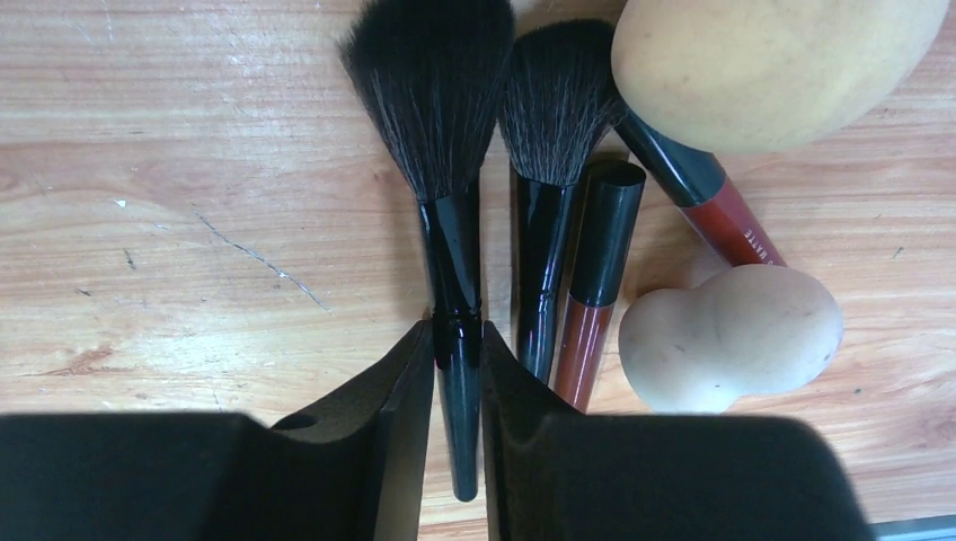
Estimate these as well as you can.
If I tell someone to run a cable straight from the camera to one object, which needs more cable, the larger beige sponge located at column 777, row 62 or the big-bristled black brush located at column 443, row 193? the big-bristled black brush
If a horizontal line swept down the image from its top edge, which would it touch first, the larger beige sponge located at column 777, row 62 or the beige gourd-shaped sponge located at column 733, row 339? the larger beige sponge
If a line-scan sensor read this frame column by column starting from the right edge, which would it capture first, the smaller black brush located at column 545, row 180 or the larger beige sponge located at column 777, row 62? the larger beige sponge
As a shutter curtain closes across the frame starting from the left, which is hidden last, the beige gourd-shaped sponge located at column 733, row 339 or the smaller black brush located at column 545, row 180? the beige gourd-shaped sponge
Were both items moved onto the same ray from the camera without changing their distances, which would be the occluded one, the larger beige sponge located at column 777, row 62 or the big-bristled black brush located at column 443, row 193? the big-bristled black brush
